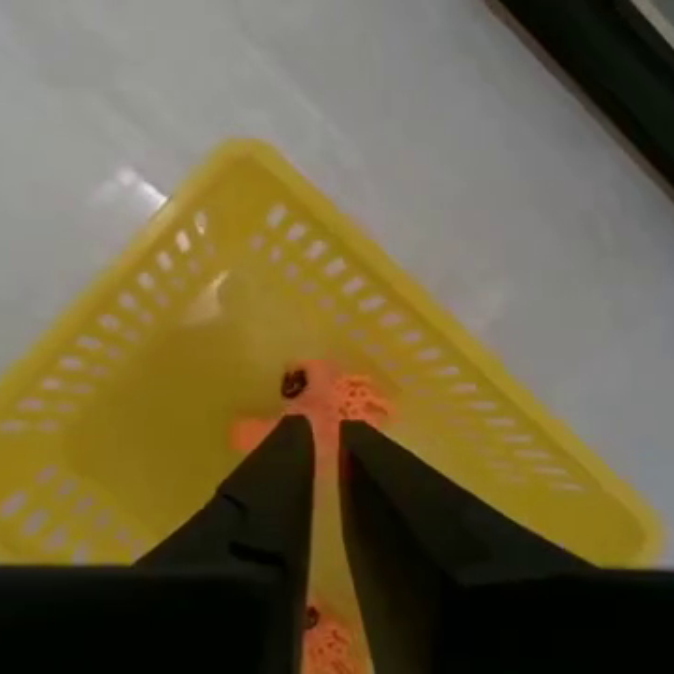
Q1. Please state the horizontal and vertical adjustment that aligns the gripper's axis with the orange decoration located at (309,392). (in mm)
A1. 4 millimetres to the right; 32 millimetres down

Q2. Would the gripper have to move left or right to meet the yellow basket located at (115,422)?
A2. left

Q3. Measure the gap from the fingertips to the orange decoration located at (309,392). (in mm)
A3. 94 millimetres

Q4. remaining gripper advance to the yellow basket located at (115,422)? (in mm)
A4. 80 millimetres

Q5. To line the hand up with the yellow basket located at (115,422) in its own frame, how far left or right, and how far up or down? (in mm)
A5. 60 millimetres to the left; 39 millimetres down

